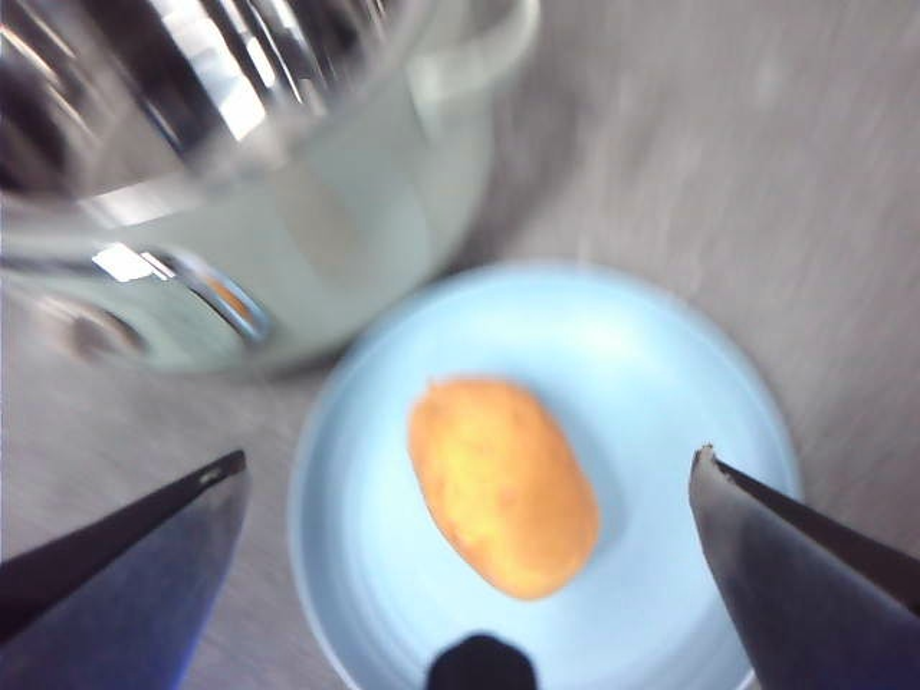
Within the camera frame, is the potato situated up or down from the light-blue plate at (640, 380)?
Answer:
Down.
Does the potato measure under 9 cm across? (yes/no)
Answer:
Yes.
